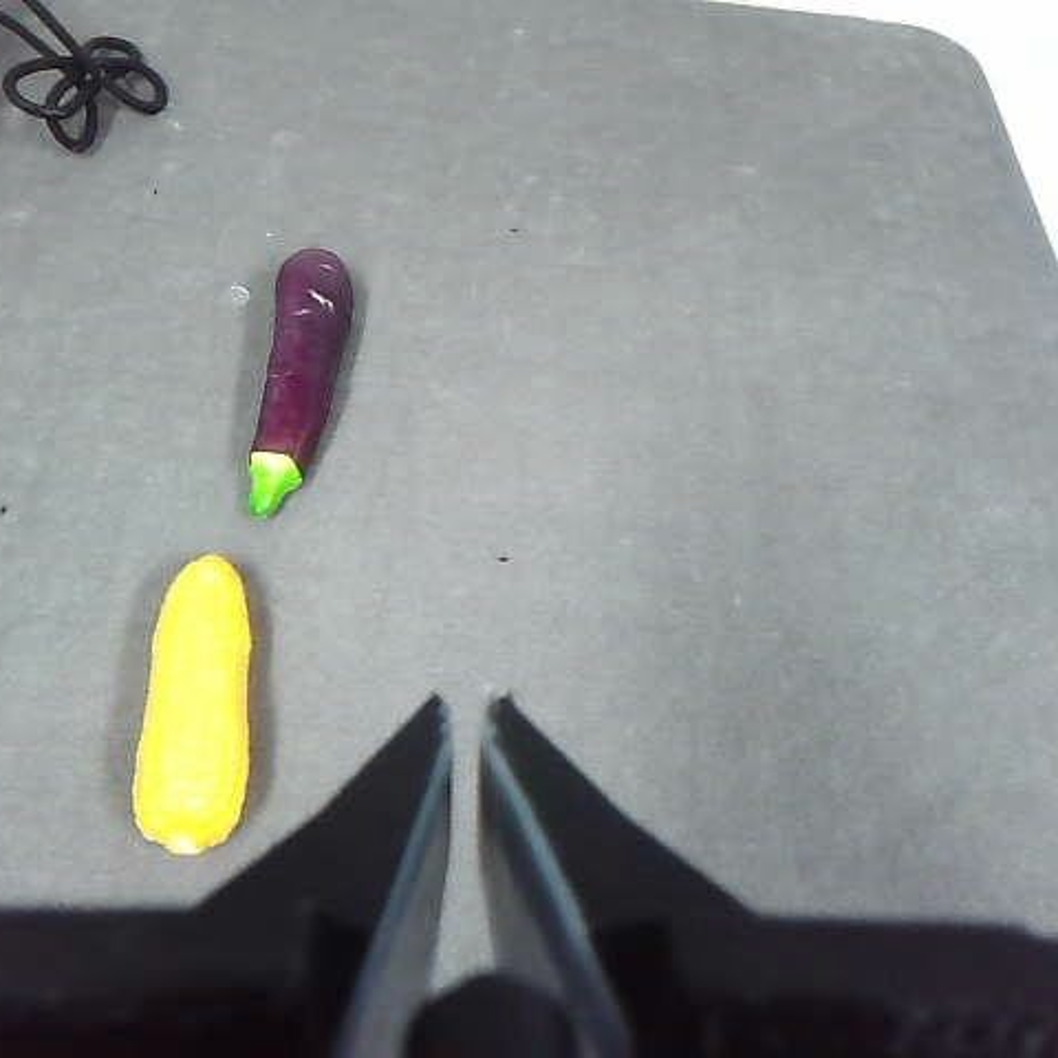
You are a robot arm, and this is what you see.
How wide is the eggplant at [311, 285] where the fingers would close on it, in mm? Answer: That'd be about 34mm.
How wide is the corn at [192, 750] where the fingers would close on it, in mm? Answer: That'd be about 40mm.
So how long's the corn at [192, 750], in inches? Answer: Roughly 5.1in.
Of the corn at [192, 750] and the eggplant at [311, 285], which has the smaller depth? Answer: The corn is in front.
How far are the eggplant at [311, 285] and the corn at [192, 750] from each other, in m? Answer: Roughly 0.258m in a straight line.
